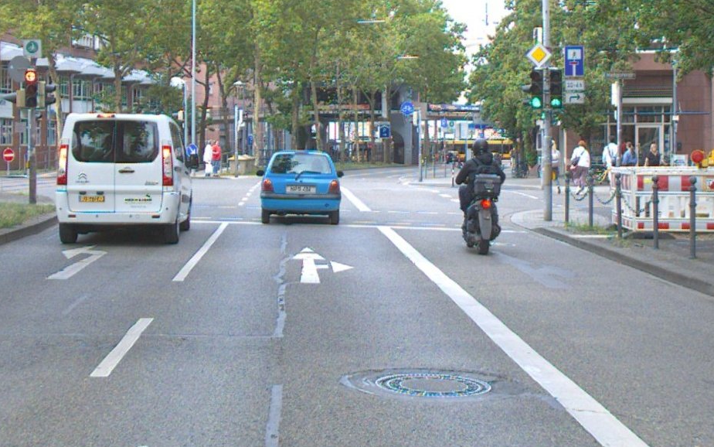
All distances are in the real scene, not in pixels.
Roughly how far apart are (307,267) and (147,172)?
397cm

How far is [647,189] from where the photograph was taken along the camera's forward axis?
813 inches

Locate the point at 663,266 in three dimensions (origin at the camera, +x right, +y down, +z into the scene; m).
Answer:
(3.93, 0.52, 16.09)

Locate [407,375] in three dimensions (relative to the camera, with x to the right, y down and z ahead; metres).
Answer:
(0.35, 1.00, 8.72)

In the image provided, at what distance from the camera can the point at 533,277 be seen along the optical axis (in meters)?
15.2

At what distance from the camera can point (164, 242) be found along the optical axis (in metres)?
19.5

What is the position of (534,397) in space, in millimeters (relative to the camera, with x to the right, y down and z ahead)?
(1120, 1041, 7968)

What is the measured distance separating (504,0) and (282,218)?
35.8 m

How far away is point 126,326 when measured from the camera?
10.7 metres

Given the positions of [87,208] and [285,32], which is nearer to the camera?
[87,208]

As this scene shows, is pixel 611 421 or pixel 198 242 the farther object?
pixel 198 242

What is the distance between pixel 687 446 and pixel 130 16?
2835 inches

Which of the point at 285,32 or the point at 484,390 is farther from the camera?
the point at 285,32

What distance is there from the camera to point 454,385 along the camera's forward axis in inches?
330

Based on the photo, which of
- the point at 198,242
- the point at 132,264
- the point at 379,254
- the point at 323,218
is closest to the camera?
the point at 132,264

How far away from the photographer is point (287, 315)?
37.7ft

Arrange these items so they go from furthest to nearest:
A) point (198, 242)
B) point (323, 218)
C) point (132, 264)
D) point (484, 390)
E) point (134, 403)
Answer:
point (323, 218), point (198, 242), point (132, 264), point (484, 390), point (134, 403)

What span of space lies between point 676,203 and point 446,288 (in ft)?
25.8

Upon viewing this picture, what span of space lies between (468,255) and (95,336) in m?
8.81

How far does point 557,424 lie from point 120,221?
1241cm

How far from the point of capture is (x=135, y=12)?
2755 inches

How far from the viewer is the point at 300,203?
23.7 meters

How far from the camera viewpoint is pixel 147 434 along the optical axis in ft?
22.7
